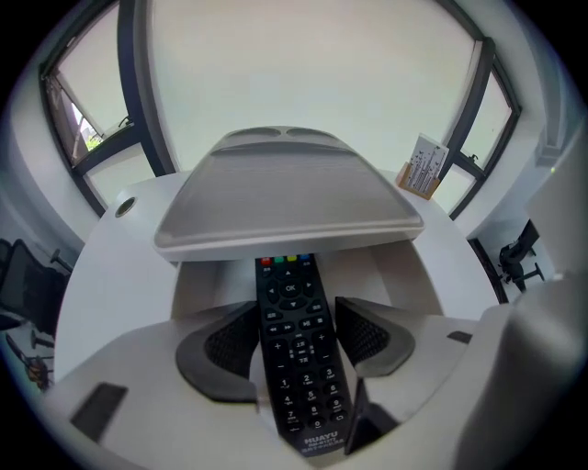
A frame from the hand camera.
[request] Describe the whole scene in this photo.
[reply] A gripper holds a handheld device at a pale box with a raised lid, which sits on a white table. Behind the table are large windows with dark frames, and a small holder with a card stands on the table to the right. Dark office chairs can be seen at the left and right edges.
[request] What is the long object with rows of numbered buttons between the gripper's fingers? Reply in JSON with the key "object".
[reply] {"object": "remote control"}
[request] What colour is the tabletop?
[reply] The tabletop is white.
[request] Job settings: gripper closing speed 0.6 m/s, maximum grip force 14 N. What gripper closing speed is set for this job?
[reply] 0.6 m/s
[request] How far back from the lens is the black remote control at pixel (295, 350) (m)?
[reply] Looks like 0.081 meters.
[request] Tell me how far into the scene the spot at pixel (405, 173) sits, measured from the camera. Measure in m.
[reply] The depth is 0.269 meters.
